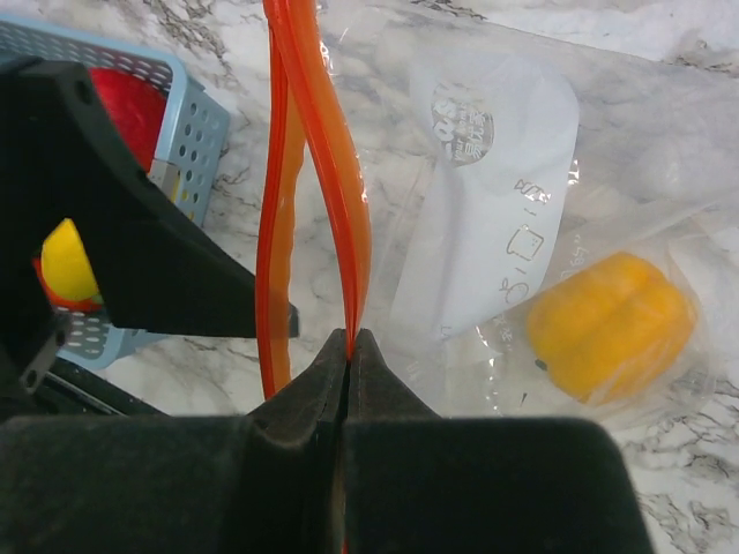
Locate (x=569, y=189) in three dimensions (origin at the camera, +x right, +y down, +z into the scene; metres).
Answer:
(0.138, -0.063, 0.316)

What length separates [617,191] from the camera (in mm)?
310

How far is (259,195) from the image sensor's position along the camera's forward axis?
0.359m

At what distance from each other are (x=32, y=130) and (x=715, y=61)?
1.249ft

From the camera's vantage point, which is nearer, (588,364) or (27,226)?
(27,226)

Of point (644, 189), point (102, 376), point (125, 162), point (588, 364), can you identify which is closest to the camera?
point (125, 162)

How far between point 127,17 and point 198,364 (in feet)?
0.977

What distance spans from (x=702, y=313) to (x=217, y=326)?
1.015 feet

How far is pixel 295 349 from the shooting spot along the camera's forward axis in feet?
1.167

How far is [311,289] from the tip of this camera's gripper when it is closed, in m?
0.208

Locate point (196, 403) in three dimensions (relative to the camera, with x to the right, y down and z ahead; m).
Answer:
(-0.146, 0.103, 0.374)

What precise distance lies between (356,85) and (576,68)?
158 mm

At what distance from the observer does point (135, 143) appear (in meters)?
0.314

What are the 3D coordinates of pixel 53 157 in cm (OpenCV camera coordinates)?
(-9.7, -3.7, 13.6)

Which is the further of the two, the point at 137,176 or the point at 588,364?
the point at 588,364

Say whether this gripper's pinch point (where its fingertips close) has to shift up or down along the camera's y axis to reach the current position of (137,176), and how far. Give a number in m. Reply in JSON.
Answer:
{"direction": "up", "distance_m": 0.054}

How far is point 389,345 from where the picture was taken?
1.114 feet

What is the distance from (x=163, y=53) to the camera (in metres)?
0.280

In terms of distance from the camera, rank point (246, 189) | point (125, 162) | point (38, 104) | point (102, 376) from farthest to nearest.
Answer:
point (102, 376) > point (246, 189) > point (125, 162) > point (38, 104)

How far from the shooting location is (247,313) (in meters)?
0.172

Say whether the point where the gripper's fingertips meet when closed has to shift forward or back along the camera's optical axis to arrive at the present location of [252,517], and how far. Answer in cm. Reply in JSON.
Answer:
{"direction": "back", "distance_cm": 11.1}

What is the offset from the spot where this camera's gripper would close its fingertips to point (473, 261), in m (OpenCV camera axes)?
(0.078, -0.032, 0.174)

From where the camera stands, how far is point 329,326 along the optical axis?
0.351 metres

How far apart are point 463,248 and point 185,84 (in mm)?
212

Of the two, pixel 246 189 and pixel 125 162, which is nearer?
pixel 125 162

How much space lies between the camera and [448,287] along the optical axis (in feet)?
1.075

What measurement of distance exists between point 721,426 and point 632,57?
25.8 cm
